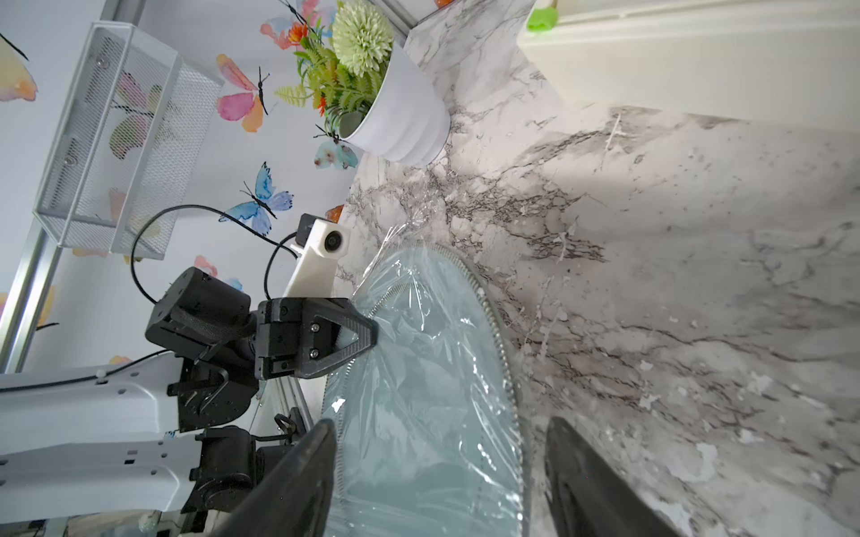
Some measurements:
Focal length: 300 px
> Tool tip moves 30 centimetres along its heading. Still short of the small green slider seen at (544, 17) afterwards? Reply YES or NO.
NO
> What does the arm have to do, in the gripper's frame, to bring its fingertips to the white flower pot seen at (404, 127) (centimetres)? A rough figure will do.
About 4 centimetres to the left, 7 centimetres up and 34 centimetres forward.
> Which way should you move, and how far in each direction, so you point directly at the small green slider seen at (544, 17) (centimetres)? A rough figure will do.
Approximately 8 centimetres to the right and 14 centimetres up.
